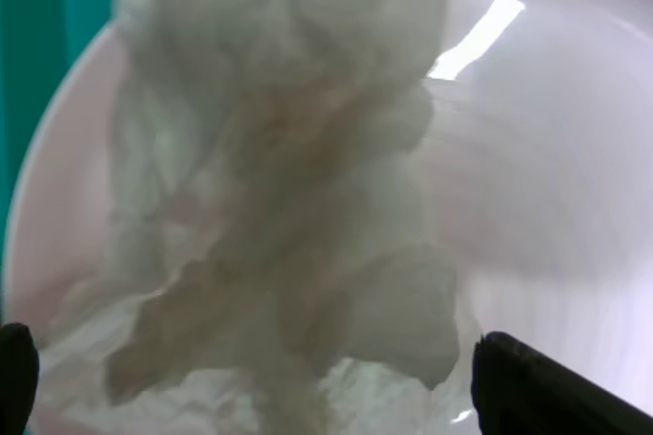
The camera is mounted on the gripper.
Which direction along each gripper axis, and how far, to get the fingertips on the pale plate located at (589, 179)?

0.076 m to the right, 0.020 m up, 0.031 m forward

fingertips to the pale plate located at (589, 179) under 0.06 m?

No

